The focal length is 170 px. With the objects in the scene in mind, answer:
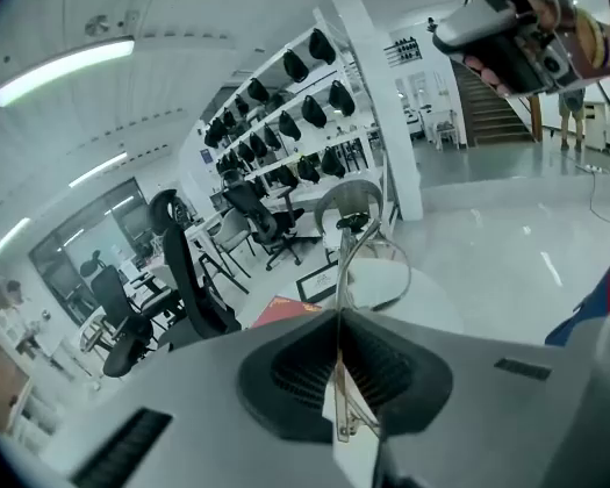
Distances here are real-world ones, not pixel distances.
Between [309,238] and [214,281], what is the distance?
1.533 meters

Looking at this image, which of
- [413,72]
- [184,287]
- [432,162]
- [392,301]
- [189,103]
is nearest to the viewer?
[392,301]

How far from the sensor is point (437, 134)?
7.305 feet

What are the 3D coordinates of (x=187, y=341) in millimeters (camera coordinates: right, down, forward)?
(-678, 556, 880)

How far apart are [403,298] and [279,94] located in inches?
71.90

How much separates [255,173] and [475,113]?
3744mm

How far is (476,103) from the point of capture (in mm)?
1544

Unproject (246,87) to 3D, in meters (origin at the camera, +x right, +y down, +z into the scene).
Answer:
(-0.599, -1.415, 1.255)

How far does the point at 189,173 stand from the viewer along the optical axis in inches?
163.01

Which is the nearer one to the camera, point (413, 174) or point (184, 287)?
point (184, 287)

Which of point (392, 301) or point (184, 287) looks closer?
point (392, 301)

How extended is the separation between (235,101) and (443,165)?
261.4 centimetres

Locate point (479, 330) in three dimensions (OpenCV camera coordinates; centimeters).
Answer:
(91.7, 51.3, 63.4)

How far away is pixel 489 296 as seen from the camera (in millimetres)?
711

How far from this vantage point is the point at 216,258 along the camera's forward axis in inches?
84.56

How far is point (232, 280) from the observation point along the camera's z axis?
5.610 feet

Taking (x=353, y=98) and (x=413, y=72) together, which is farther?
(x=413, y=72)

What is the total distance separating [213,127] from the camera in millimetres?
1770

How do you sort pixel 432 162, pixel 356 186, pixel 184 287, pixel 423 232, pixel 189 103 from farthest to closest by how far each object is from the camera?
pixel 189 103
pixel 432 162
pixel 423 232
pixel 356 186
pixel 184 287

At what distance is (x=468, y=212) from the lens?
1293mm

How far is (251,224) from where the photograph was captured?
1.803 m

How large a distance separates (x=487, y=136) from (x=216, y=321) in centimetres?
434.0

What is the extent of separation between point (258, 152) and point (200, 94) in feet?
7.458
